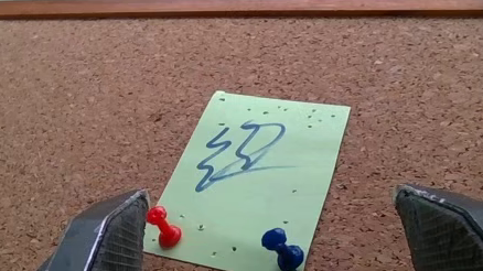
Let's figure out how wide the green note at (251, 181) is.
Answer:
0.053 metres
Work out which of the blue pin at (283, 249) and the green note at (251, 181) is closer to the camera.
Answer:
The blue pin
How far is the green note at (251, 181) located from the red pin at (163, 226)?
Answer:
0.034 metres
